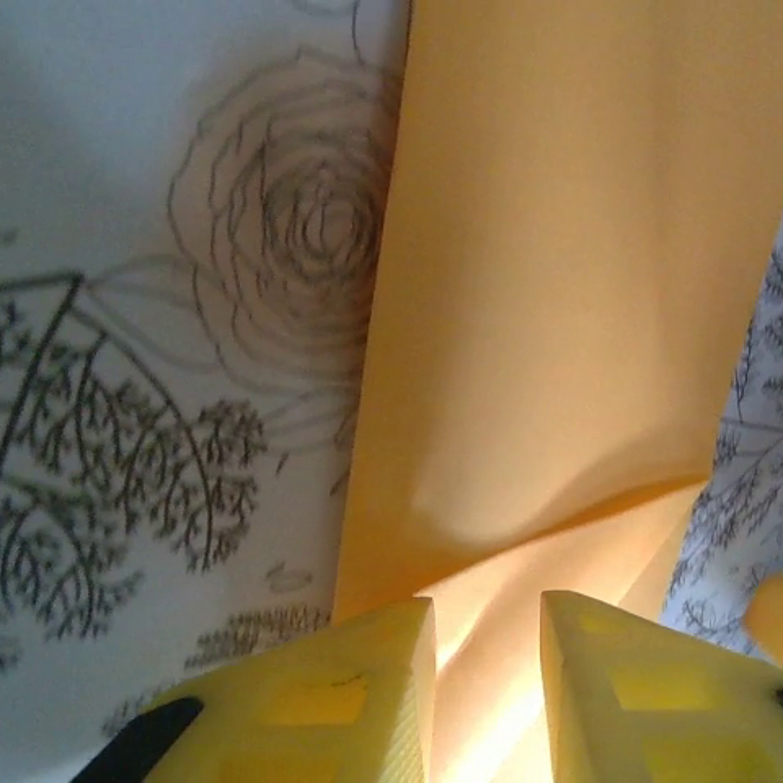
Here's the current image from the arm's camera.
Q: How far away is the fern-printed table cover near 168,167 from the hand's fingertips?
Options: 2.0cm | 7.3cm | 3.8cm
A: 7.3cm
Q: What about the paper near 586,204, within 4cm of the jaw tips?
Options: Yes | No
A: No
